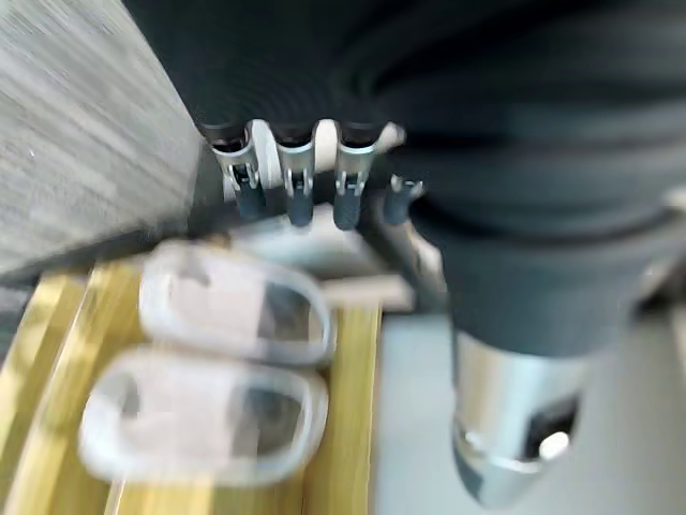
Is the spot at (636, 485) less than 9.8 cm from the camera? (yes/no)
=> No.
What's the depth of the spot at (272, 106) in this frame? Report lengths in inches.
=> 2.8
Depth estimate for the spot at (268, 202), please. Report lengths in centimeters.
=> 18.2
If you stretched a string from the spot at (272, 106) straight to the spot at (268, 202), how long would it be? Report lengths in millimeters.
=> 114
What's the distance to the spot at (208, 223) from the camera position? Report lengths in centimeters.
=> 20.7
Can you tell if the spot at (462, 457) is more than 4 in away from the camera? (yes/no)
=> No.
